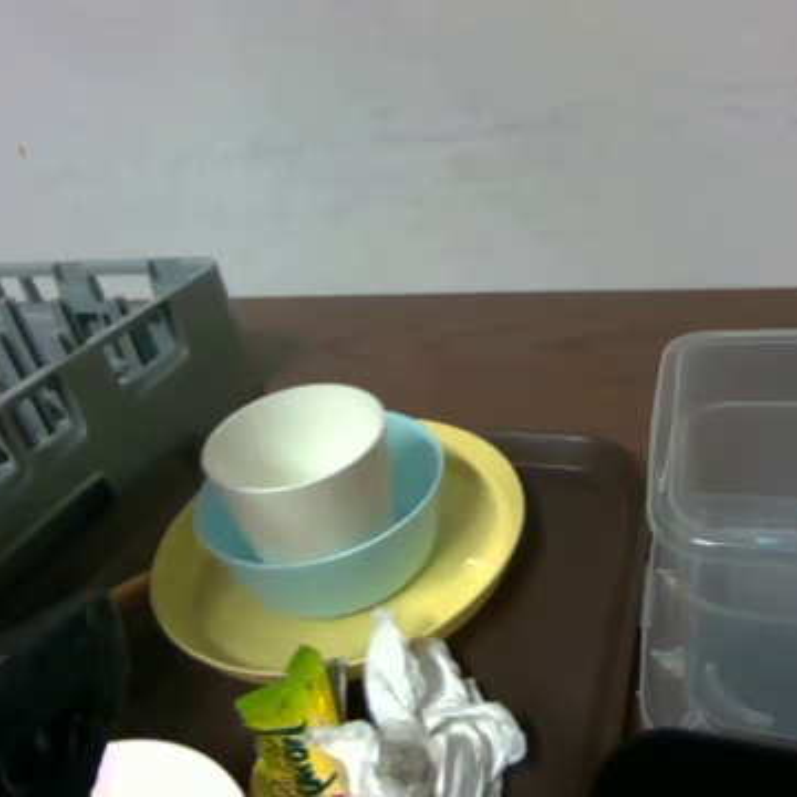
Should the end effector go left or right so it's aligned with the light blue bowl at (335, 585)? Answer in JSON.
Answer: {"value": "left"}
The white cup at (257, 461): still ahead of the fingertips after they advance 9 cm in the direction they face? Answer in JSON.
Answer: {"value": true}
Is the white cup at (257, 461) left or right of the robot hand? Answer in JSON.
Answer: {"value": "left"}
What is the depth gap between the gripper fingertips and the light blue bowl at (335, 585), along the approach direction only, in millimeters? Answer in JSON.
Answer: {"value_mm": 172}
